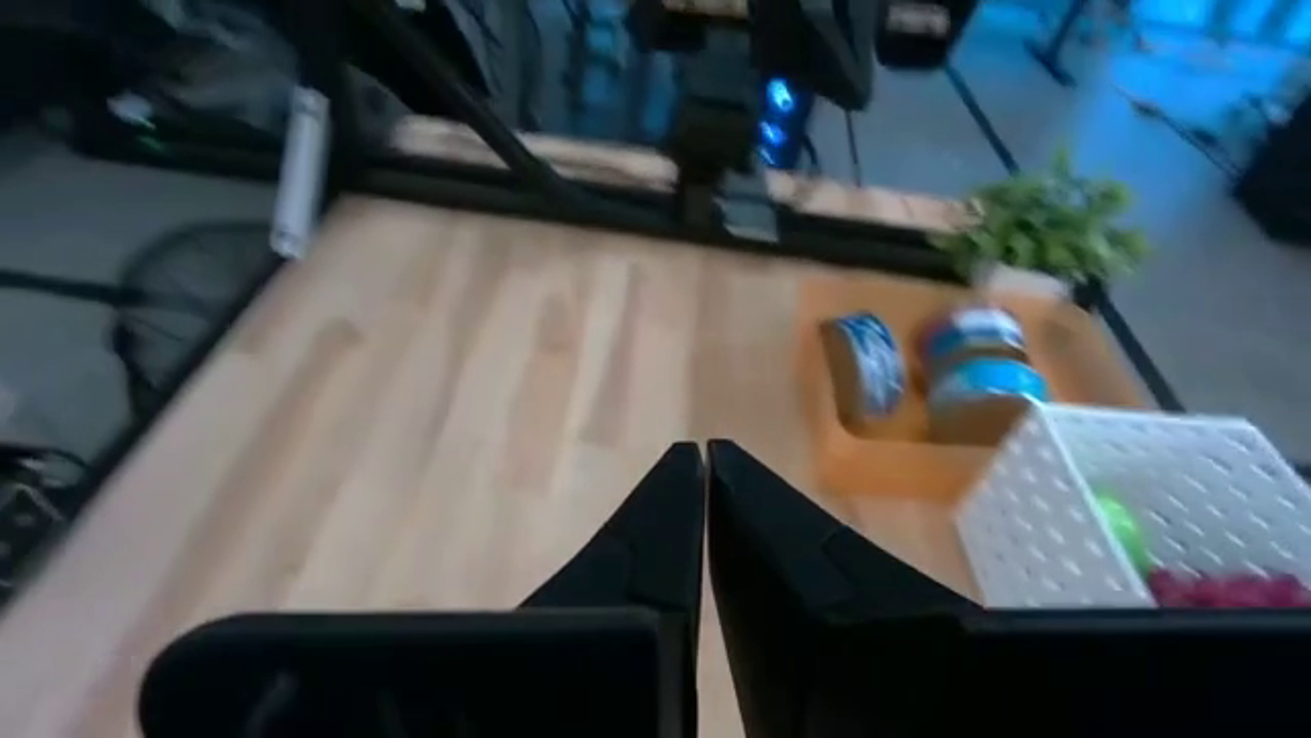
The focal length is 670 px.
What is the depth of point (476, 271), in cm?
62.0
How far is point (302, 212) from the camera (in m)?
0.613
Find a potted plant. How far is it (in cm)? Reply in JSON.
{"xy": [1039, 242], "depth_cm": 56.8}
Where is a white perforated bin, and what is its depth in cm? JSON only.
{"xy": [1213, 493], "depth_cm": 42.1}
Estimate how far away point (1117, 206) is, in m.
0.561
